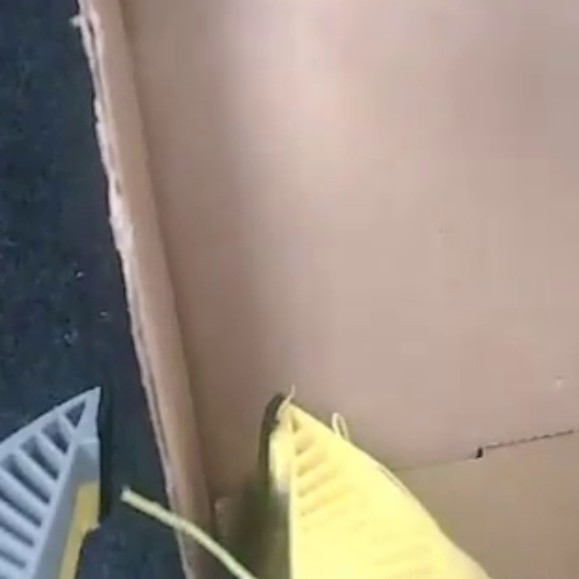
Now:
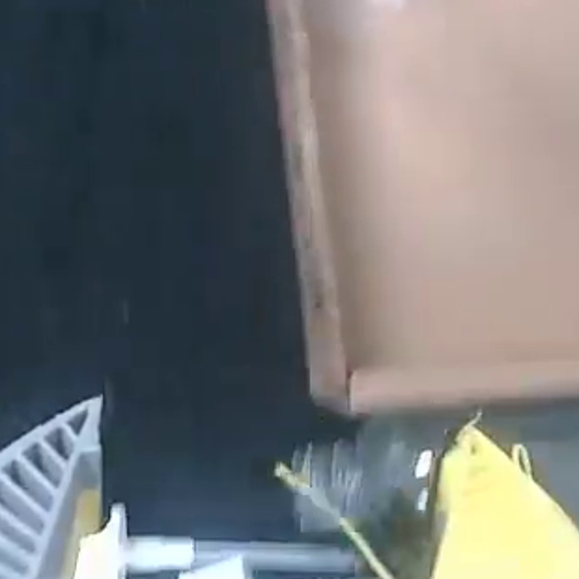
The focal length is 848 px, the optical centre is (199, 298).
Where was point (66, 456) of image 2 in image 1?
on the gripper
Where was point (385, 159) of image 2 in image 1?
[288, 169]
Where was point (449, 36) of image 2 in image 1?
out of view
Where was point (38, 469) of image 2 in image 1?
on the gripper
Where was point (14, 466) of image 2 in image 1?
on the gripper
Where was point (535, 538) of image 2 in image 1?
on the gripper
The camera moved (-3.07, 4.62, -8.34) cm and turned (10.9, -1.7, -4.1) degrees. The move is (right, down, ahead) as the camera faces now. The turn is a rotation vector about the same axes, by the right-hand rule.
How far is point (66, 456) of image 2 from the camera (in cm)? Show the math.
In image 1: it moves with the camera, so can't triangulate
Estimated depth ≈ 11.6 cm
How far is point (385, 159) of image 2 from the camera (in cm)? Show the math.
In image 1: (288, 169)
Lens distortion: small
Corrected for the turn = (288, 169) rotated by (-10.9, 1.7, 4.1) degrees = (316, 339)
Disparity in y = 339 − 159 = 180 px
Pixels from centre = 339 − 298 = 41 px
Depth = (focal length × move down − pixels from centre × move ahead) ÷ disparity = (848 × 4.62 − 41 × (-8.34)) ÷ 180 = (3917.76 − (-341.94)) ÷ 180 = 4259.7 ÷ 180 = 23.7 cm
